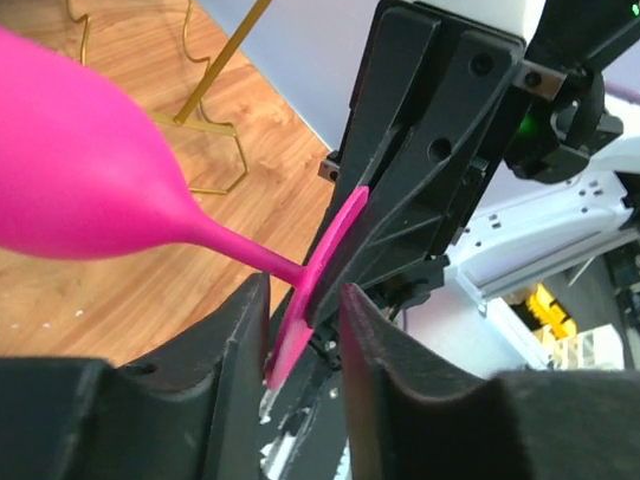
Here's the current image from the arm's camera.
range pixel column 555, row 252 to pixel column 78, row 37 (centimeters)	75.3
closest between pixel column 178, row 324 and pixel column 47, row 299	pixel column 47, row 299
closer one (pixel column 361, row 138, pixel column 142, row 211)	pixel column 142, row 211
